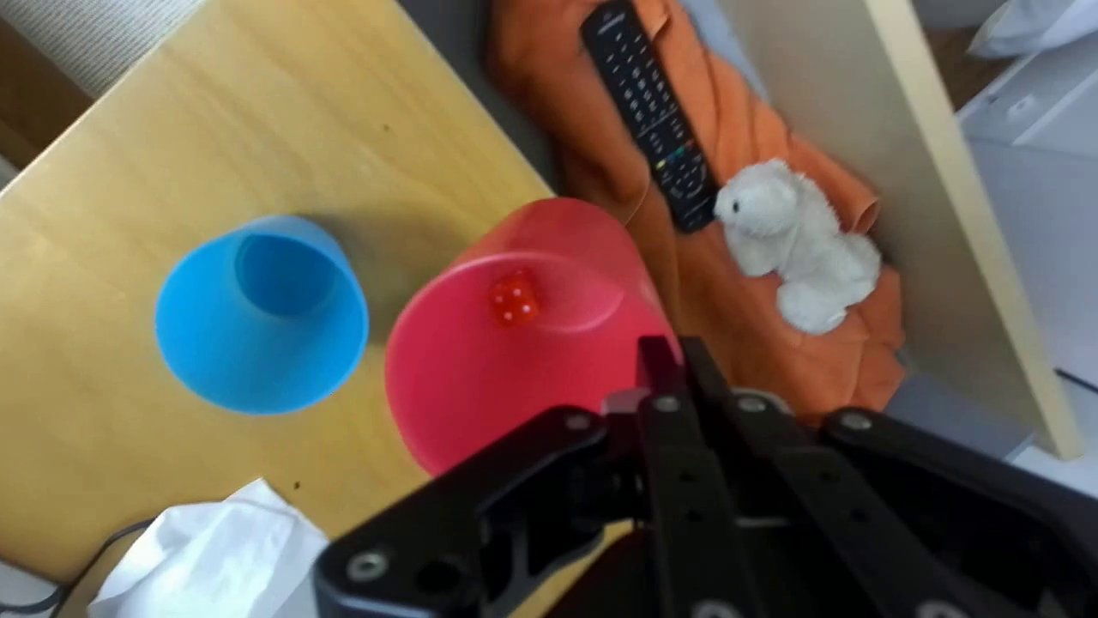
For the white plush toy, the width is 8.6 centimeters.
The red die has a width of 1.7 centimeters.
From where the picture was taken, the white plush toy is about 54.9 centimeters away.
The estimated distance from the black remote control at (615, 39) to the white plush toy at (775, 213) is 20.1 centimeters.
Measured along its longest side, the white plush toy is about 15.6 centimeters.
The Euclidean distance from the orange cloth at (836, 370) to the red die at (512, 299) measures 56.6 centimeters.
